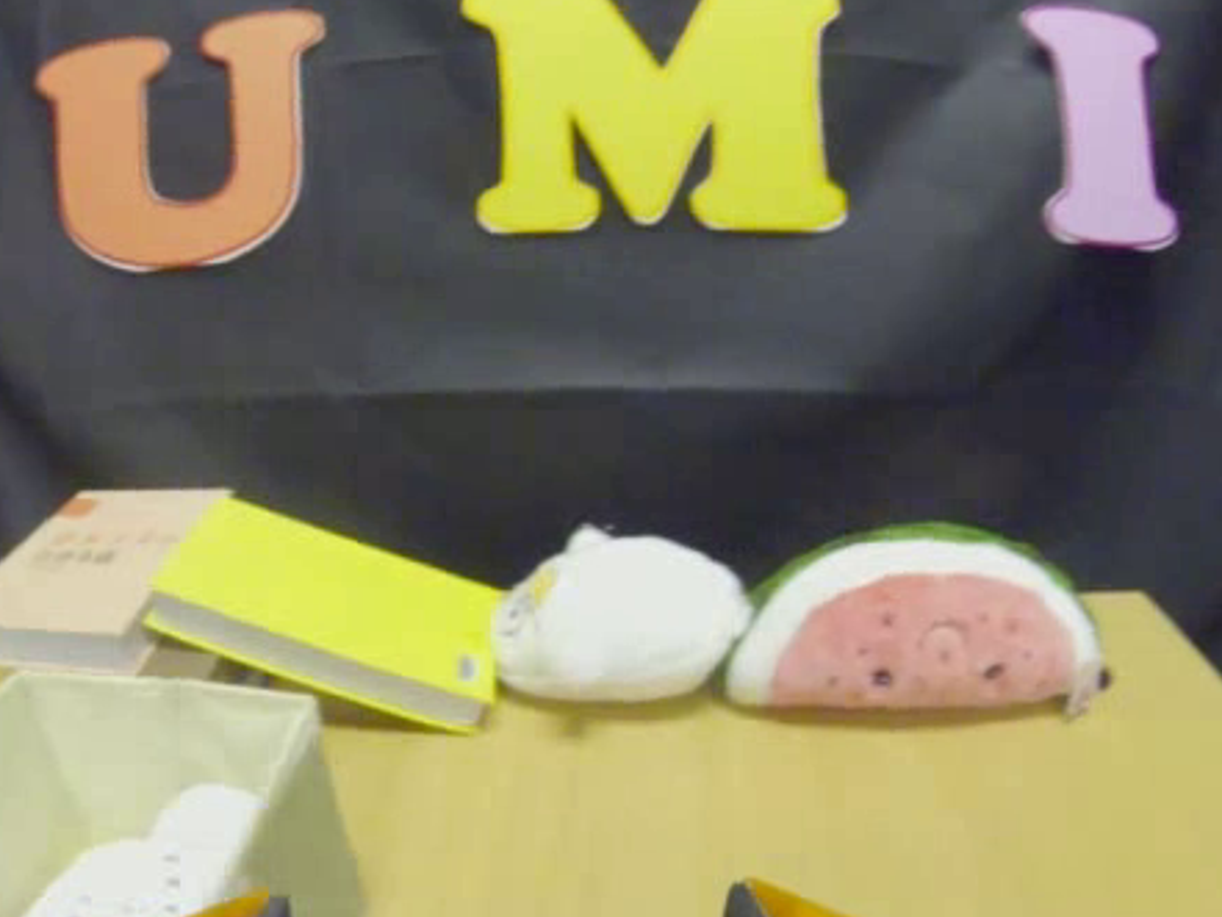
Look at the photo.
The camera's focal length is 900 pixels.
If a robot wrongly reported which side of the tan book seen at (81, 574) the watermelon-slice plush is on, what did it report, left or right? Left.
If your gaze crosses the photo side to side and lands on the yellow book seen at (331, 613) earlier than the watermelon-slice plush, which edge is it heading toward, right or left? Right.
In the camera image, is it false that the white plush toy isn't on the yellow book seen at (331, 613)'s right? Yes.
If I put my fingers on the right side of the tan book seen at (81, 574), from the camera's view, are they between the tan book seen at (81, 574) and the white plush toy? Yes.
